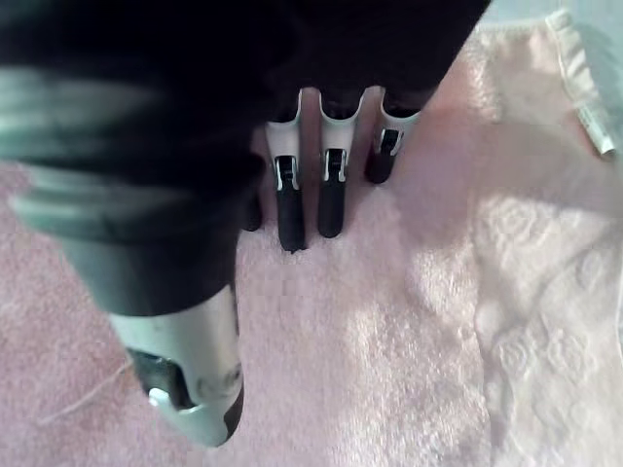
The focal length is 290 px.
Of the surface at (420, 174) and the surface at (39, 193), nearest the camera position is the surface at (39, 193).
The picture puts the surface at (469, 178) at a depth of 16.2 centimetres.
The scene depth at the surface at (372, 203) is 15.9 centimetres.
